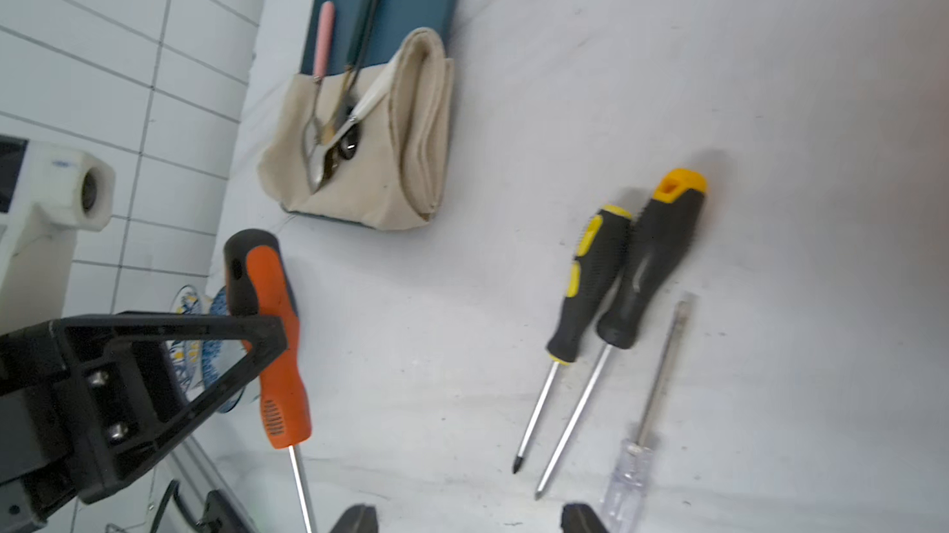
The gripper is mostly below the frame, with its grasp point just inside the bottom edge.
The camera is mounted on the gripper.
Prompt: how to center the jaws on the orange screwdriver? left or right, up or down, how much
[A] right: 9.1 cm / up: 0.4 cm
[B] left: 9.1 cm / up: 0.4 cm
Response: B

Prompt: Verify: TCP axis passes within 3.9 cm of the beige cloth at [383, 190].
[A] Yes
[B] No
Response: B

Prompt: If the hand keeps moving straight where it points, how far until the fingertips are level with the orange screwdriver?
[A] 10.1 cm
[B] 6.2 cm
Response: A

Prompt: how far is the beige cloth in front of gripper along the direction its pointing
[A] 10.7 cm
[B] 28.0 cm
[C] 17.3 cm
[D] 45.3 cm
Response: B

